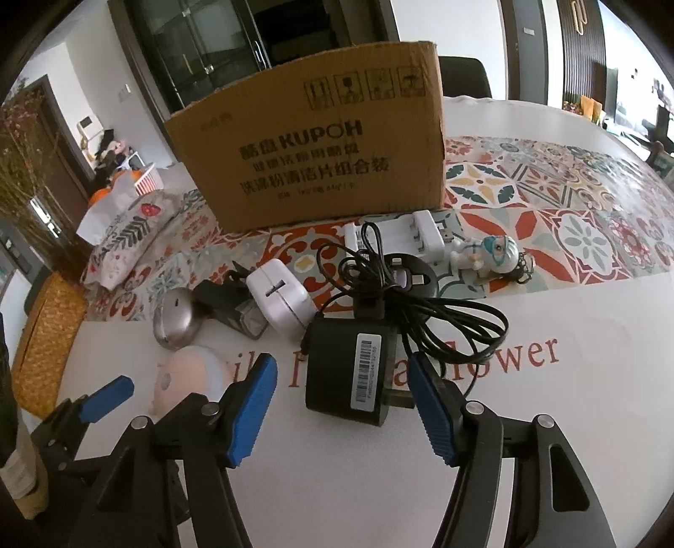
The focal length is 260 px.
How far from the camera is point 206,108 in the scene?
0.470ft

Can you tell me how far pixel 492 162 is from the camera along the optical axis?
10.21 inches

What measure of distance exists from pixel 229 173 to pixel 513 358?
0.260 m

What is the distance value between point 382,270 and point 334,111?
119mm

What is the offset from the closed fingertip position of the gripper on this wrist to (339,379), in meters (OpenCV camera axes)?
(-0.002, 0.006, -0.008)

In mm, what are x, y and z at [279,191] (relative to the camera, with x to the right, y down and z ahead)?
(-54, -88, 214)

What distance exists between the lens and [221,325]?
7.91 inches

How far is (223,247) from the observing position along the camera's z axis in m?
0.267

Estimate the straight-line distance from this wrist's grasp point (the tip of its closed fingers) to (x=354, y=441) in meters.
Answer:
0.050

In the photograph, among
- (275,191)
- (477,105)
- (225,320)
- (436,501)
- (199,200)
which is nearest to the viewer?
(436,501)

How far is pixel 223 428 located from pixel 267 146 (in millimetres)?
193

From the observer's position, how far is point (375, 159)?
183mm

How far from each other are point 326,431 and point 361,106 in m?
0.212

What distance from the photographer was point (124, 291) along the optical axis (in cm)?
28.3

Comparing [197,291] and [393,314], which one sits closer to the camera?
[393,314]

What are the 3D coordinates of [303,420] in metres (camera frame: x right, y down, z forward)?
(-0.023, 0.079, 0.143)

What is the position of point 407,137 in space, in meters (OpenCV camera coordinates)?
(0.049, -0.113, 0.163)

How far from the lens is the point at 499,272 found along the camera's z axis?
15.8 cm

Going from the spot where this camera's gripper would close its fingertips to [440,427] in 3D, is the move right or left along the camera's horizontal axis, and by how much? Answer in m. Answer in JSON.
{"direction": "right", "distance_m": 0.030}

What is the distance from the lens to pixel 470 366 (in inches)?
5.45

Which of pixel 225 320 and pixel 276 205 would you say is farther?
pixel 276 205

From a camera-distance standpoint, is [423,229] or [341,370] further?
[423,229]

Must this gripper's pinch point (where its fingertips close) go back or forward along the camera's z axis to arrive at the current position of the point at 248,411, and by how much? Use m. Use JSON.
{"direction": "back", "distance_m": 0.052}

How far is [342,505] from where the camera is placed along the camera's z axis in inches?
4.23

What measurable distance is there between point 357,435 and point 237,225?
0.742 feet

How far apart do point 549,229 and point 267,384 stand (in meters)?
0.258

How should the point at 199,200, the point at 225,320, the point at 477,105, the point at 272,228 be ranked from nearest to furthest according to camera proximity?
the point at 225,320 < the point at 272,228 < the point at 199,200 < the point at 477,105
